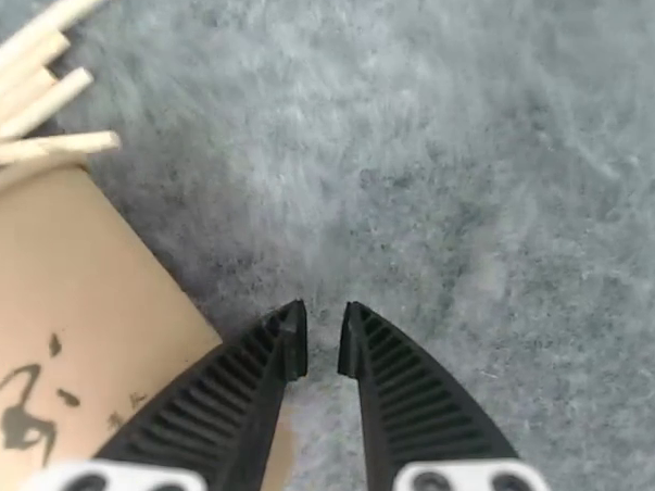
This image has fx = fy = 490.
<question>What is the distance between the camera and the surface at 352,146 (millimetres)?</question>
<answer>The distance between the lens and the surface at 352,146 is 141 mm.</answer>
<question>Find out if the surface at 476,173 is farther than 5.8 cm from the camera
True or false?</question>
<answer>true</answer>
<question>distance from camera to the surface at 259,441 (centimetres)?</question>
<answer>Along the camera's viewing axis, the surface at 259,441 is 10.0 cm out.</answer>
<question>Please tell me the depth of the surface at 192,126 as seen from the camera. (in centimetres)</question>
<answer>From the lens, the surface at 192,126 is about 14.1 cm away.</answer>
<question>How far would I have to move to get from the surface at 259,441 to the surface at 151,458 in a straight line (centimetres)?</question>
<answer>The distance of the surface at 259,441 from the surface at 151,458 is about 2.5 cm.</answer>
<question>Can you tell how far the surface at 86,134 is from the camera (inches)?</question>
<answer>The range from the camera to the surface at 86,134 is 5.6 in.</answer>
